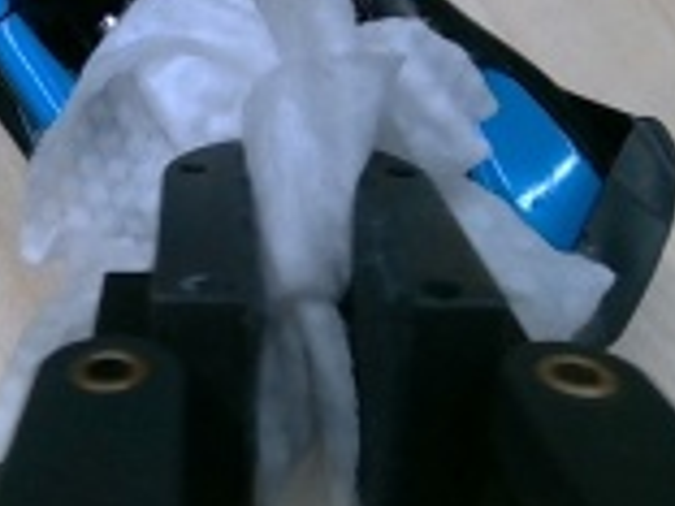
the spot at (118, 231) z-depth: 0.11 meters.
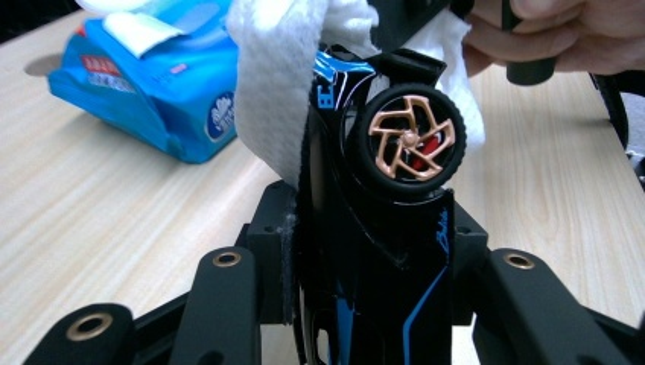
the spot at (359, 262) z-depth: 0.07 meters.
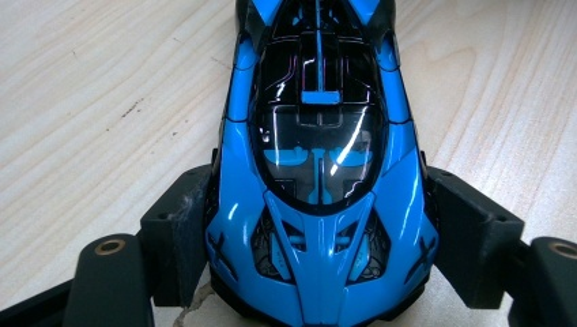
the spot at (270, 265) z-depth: 0.07 meters.
